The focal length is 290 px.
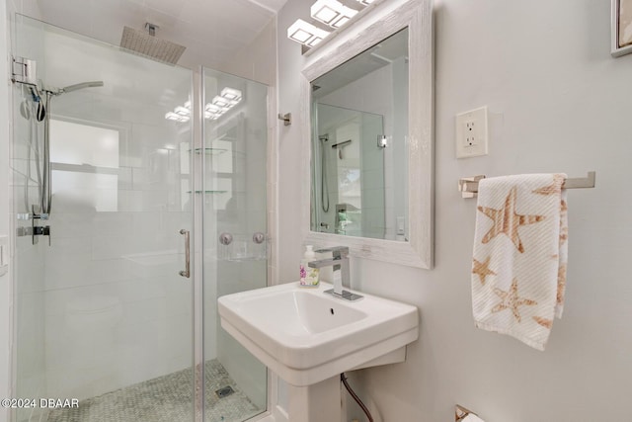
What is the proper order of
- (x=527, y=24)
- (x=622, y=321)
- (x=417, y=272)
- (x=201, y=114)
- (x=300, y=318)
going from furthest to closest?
(x=201, y=114)
(x=300, y=318)
(x=417, y=272)
(x=527, y=24)
(x=622, y=321)

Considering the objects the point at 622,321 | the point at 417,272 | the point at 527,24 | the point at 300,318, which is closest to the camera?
the point at 622,321

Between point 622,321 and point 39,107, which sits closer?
point 622,321

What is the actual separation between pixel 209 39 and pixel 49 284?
5.84ft

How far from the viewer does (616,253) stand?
0.63m

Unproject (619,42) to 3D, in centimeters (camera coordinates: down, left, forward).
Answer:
(-35, -63, 61)

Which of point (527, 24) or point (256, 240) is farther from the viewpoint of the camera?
point (256, 240)

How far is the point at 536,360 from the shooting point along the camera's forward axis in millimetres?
740

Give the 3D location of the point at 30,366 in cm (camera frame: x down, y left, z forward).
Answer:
(73, 135, 137)

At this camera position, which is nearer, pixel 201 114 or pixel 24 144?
pixel 24 144

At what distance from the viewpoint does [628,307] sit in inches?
24.2

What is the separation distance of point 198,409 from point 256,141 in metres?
1.62

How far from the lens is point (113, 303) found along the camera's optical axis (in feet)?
5.95

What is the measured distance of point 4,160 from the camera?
3.44ft

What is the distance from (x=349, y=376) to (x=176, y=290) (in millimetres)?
1285

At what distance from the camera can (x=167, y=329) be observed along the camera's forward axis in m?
1.93

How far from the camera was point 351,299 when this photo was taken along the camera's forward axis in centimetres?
111

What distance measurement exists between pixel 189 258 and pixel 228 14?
151 centimetres

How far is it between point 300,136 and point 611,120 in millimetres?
1195

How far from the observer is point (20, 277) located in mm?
1249

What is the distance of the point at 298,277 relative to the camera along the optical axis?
5.33 ft

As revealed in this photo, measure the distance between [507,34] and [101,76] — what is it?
201cm

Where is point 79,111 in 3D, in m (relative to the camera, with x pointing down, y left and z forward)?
(-0.56, 1.33, 1.63)
